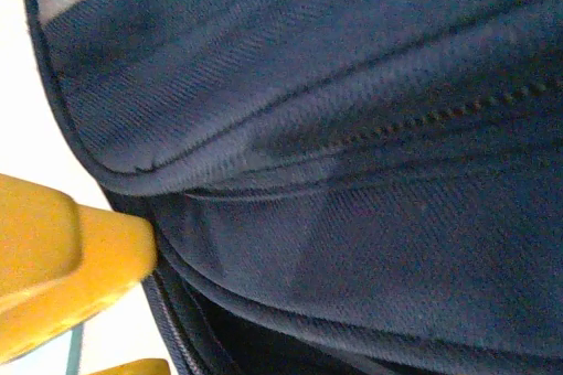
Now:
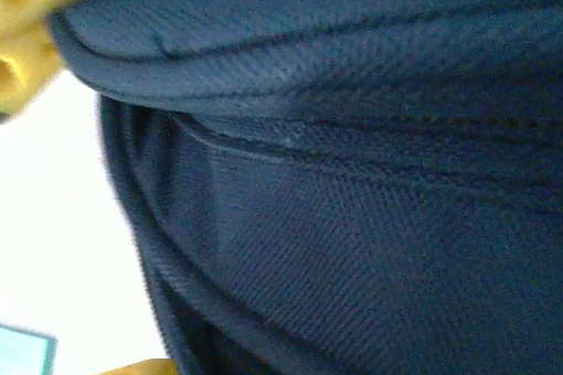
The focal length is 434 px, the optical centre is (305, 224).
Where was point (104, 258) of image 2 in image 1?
hidden
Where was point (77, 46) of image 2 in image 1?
moved
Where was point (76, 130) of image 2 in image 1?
hidden
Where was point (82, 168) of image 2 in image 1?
hidden
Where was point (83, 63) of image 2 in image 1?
moved
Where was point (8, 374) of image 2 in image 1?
[48, 349]
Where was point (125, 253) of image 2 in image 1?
hidden
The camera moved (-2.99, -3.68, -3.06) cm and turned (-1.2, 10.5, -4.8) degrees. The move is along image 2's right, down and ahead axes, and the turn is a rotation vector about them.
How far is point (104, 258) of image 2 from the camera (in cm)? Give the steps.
Same point in image 1: hidden, so can't triangulate
Depth by eye ≈ 25.7 cm
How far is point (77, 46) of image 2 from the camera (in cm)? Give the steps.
Same point in image 1: it moved, so can't triangulate
Depth by eye ≈ 8.2 cm
